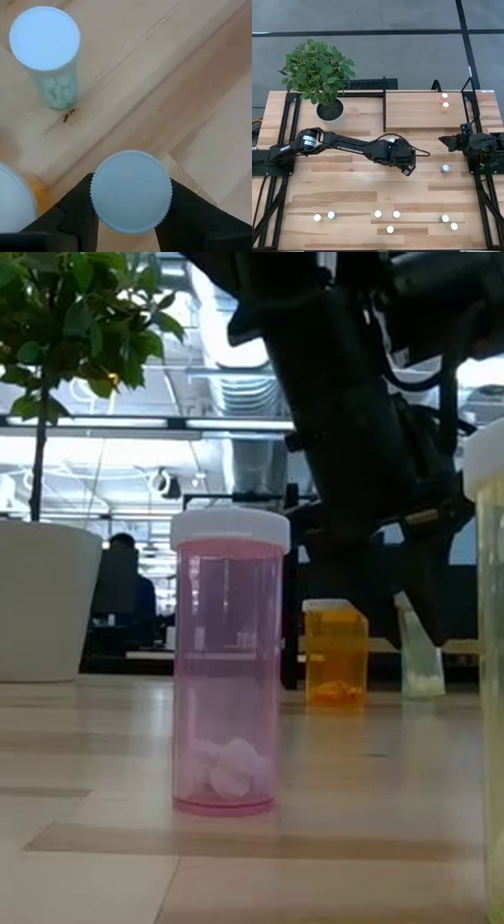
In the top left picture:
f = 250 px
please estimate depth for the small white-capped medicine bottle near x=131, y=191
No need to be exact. 3 inches
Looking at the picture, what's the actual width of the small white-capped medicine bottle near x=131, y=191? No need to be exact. 1 inch
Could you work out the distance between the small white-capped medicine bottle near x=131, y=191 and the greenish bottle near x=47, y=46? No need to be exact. 2 inches
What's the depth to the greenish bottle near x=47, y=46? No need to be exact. 4 inches
